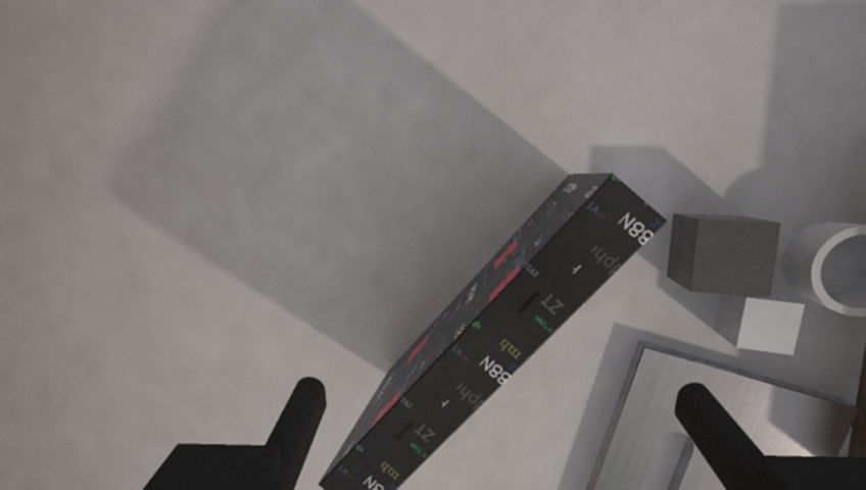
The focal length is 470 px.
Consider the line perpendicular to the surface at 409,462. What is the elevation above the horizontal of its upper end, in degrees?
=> ~90°
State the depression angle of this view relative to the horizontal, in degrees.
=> ~77°
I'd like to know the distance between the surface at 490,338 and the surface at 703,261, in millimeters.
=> ~121 mm
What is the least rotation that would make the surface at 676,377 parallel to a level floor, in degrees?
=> ~0°
